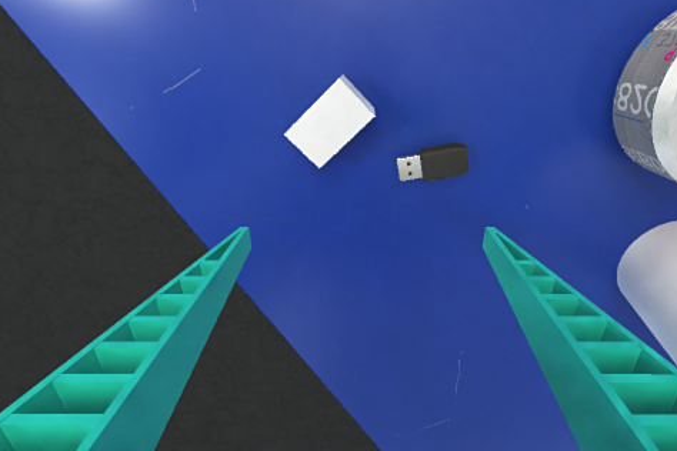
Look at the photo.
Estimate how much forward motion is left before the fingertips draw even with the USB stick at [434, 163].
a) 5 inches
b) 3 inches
b
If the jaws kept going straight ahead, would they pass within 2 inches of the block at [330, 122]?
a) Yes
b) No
a
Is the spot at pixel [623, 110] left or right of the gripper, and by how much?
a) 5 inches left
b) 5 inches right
b
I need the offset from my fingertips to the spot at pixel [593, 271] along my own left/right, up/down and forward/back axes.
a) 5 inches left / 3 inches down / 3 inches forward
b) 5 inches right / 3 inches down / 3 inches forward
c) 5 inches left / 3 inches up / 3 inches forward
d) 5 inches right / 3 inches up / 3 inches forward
b
